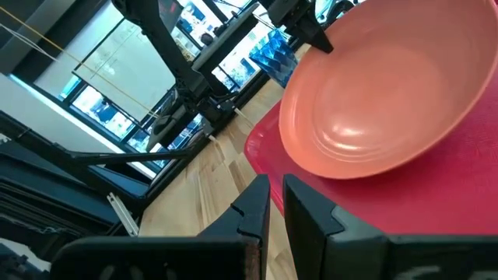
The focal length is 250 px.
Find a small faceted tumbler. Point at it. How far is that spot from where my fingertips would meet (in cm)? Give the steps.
Where the fingertips would meet: pixel (278, 184), depth ≈ 10.9 cm
Small faceted tumbler: pixel (272, 54), depth ≈ 55.4 cm
Forward = object depth − fingertip depth = 55.4 − 10.9 = 44.5 cm
Right of the fingertips ≈ 3.1 cm
Down from the fingertips ≈ -20.7 cm
Straight-line distance = √(forward² + right² + down²) = √(44.5² + 3.1² + (-20.7)²) = 49.2 cm
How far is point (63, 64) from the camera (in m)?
2.97
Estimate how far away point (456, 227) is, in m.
0.18
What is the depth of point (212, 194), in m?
0.51
